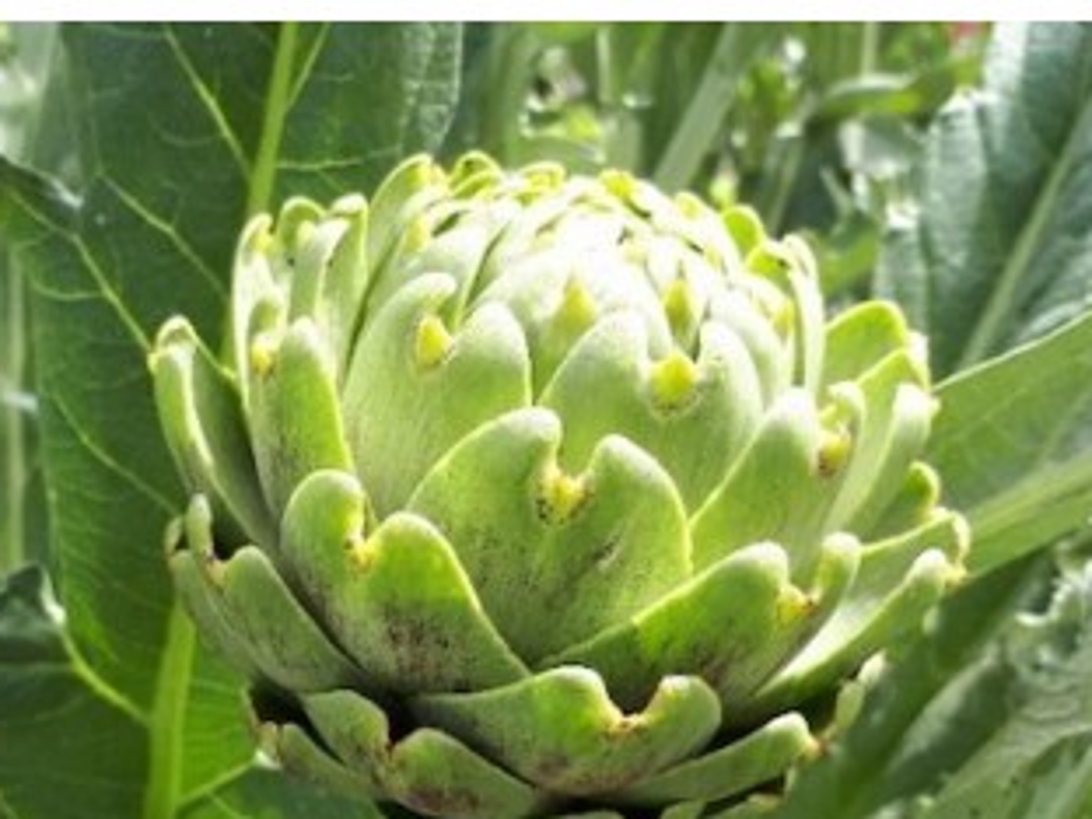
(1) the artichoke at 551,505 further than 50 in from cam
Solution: No
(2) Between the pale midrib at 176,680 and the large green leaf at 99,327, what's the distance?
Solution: 2.3 in
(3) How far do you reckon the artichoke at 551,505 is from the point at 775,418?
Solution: 1.2 in
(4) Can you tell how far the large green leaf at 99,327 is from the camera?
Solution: 25.1 in
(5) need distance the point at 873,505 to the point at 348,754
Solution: 3.0 in
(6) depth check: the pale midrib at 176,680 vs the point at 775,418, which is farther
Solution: The pale midrib at 176,680
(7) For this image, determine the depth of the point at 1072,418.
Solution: 24.2 in
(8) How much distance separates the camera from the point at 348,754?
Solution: 20.7 in
